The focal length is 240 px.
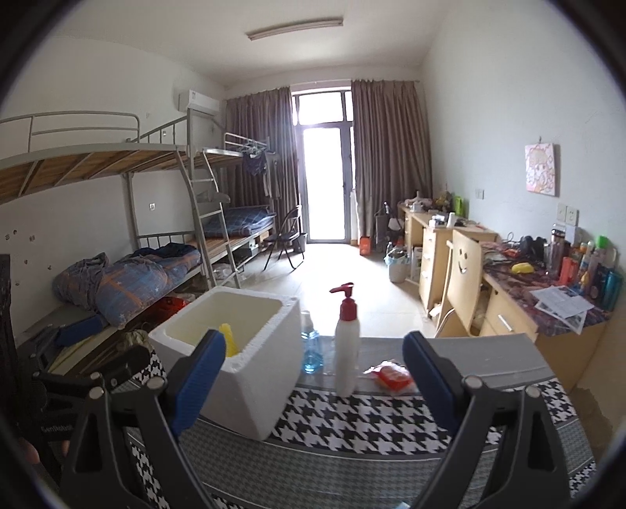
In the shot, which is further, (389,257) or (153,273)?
(389,257)

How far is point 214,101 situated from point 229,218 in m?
2.01

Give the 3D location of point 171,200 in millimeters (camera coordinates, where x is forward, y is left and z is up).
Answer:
(2670, 1860, 872)

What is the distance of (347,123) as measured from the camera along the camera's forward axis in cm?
329.2

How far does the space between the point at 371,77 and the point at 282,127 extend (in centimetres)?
167.3

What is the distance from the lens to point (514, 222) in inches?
46.87

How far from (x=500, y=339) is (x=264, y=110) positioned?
4.14 m

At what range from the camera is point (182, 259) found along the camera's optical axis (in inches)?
66.93

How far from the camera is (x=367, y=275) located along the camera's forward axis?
2715 millimetres

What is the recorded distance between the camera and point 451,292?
1180 millimetres

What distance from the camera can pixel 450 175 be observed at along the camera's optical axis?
2403 mm

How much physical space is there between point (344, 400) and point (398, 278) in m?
2.30

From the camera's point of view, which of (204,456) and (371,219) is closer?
(204,456)

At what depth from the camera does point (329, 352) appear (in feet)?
1.56

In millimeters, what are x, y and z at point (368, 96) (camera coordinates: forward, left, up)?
(2929, -836, 2602)

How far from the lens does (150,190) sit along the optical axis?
88.86 inches

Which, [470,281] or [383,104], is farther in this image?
[383,104]
